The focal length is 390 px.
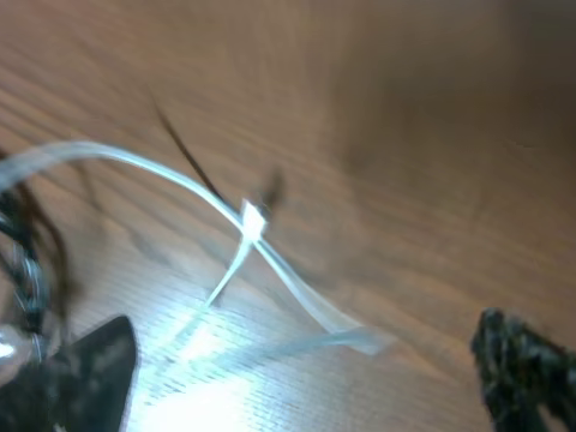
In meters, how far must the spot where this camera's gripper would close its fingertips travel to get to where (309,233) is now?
0.13

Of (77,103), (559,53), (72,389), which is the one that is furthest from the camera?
(77,103)

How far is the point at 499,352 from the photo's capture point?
85 millimetres

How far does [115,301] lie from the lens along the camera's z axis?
9.19 inches

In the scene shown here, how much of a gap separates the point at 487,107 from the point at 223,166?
0.486 ft

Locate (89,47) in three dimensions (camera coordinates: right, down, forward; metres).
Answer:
(-0.116, -0.099, 0.228)

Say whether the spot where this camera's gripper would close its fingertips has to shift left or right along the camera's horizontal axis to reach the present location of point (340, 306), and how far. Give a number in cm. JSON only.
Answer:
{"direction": "right", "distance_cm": 2.7}

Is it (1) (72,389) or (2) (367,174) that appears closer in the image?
(1) (72,389)

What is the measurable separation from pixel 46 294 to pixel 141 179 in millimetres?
92

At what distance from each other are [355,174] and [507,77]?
0.314 feet

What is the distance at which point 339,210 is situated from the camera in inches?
8.54

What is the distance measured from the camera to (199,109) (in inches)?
8.77

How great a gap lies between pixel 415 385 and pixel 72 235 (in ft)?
0.71

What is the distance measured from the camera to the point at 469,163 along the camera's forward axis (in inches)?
8.20

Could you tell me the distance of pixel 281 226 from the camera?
0.22 meters

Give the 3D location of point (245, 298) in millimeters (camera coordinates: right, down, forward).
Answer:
(-24, 47, 225)

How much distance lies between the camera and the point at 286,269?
22.2cm

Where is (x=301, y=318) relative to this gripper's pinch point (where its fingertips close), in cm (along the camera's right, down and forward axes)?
(0.6, 2.4, 12.7)

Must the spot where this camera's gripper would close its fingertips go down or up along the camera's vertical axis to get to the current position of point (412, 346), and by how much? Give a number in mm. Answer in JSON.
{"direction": "down", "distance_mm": 39}

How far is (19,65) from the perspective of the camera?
233 mm

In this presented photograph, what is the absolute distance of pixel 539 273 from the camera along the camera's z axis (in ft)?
0.68

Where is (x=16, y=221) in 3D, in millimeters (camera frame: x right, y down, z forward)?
(-164, 3, 237)

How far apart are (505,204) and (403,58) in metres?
0.10

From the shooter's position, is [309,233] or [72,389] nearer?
[72,389]

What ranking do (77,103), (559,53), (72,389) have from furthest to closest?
(77,103) → (559,53) → (72,389)

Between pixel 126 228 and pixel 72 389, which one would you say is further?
pixel 126 228
